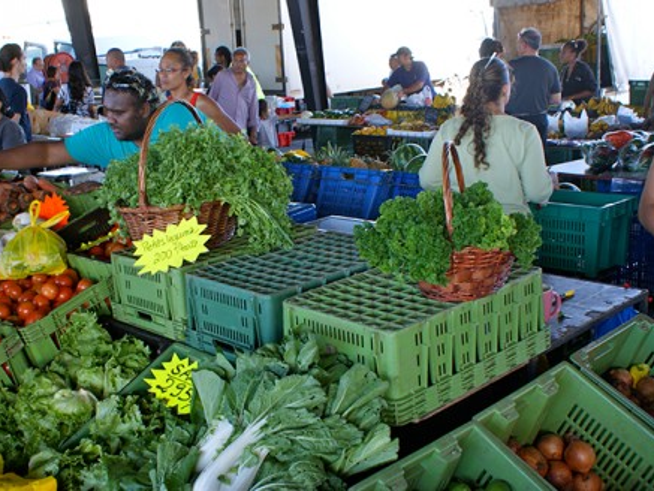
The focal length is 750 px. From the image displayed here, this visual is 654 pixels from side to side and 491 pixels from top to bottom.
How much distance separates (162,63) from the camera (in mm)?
4595

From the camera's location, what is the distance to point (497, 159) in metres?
3.57

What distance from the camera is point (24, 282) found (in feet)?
9.66

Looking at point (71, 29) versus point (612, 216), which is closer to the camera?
point (612, 216)

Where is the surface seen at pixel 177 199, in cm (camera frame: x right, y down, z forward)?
(-49, -15, 244)

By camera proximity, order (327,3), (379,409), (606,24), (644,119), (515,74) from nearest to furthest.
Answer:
(379,409) → (515,74) → (644,119) → (606,24) → (327,3)

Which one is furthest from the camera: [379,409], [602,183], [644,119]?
[644,119]

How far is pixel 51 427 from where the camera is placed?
91.3 inches

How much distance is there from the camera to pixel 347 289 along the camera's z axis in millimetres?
2219

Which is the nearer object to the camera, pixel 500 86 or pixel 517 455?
pixel 517 455

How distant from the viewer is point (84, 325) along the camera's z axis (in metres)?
2.65

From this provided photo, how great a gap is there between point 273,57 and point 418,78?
4211mm

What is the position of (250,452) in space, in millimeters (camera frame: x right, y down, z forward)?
(-174, 473, 1706)

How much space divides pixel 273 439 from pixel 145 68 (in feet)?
56.5

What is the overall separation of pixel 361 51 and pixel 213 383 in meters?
15.5

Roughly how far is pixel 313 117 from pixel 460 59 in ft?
35.0

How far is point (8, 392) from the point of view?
2587 mm

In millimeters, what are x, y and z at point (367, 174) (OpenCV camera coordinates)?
(258, -456, 4831)

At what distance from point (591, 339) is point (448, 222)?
4.01ft

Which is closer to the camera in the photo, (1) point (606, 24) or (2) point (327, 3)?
(1) point (606, 24)

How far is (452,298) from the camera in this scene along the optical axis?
2.04 meters

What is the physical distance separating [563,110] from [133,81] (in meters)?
5.98

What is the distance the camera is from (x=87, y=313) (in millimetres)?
2670
